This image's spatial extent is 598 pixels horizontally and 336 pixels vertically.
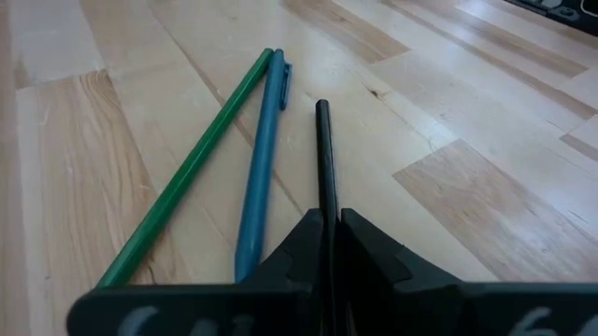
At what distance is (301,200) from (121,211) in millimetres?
53

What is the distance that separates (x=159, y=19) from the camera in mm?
149

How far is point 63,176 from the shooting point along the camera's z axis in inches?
3.62

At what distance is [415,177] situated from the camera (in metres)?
0.103

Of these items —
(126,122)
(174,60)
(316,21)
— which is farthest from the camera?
(316,21)

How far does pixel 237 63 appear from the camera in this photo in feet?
0.445

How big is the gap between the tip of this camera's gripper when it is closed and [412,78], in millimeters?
80

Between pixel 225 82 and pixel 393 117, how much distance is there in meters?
0.071

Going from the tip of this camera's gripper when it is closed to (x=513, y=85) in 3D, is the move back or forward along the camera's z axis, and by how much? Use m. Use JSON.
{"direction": "forward", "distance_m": 0.034}

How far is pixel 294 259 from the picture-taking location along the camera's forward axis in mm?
68

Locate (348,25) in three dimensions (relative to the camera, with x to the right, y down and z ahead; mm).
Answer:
(25, -80, 165)

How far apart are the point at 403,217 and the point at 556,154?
0.247ft

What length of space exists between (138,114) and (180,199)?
0.136 feet

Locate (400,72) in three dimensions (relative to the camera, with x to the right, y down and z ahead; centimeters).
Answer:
(4.6, -4.7, 14.2)

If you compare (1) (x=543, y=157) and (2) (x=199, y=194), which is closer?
(2) (x=199, y=194)

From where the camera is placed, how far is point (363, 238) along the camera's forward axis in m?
0.080

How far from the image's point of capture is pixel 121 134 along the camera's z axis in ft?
0.340

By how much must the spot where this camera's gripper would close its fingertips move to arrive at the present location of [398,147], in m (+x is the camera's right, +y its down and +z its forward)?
(0.026, -0.028, 0.002)

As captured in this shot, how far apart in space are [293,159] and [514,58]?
5.47 inches

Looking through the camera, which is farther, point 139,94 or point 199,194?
point 139,94

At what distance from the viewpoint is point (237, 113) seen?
116 mm

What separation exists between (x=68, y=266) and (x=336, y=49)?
13.6cm

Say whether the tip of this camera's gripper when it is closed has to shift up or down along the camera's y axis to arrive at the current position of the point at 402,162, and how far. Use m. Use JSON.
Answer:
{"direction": "up", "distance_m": 0.022}

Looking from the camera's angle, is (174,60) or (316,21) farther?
(316,21)

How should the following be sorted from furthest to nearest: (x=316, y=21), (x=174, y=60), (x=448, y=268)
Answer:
1. (x=316, y=21)
2. (x=174, y=60)
3. (x=448, y=268)

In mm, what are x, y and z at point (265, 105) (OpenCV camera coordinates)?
(-13, -24, 112)

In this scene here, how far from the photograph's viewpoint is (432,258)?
0.283 ft
